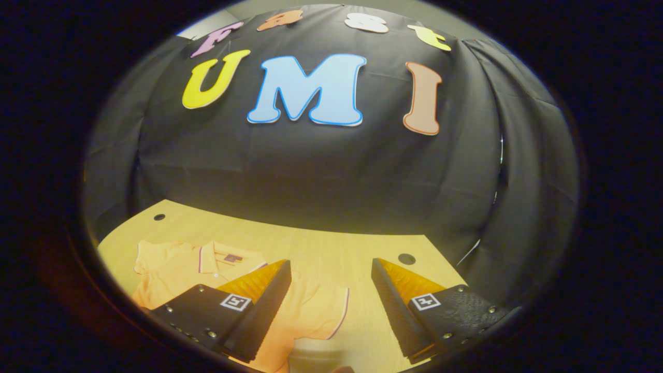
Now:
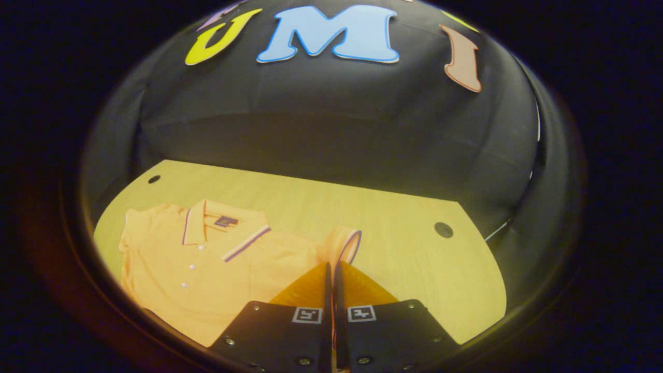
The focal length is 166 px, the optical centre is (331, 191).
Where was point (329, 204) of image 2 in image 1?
[311, 246]
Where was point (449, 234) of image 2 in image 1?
[412, 261]
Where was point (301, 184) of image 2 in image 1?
[288, 231]
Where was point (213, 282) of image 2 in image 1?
hidden
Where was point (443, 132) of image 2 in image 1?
[402, 180]
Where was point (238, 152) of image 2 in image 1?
[235, 202]
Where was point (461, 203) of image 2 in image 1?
[426, 235]
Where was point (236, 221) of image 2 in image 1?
[241, 258]
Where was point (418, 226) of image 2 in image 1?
[384, 258]
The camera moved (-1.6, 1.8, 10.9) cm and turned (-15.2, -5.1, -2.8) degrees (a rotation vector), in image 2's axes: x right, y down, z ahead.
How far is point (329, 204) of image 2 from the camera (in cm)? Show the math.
In image 1: (311, 246)
Lens distortion: too large to triangulate
Depth ≈ 34.3 cm
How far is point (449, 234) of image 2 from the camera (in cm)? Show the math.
In image 1: (412, 261)
Lens distortion: too large to triangulate
Depth ≈ 29.1 cm
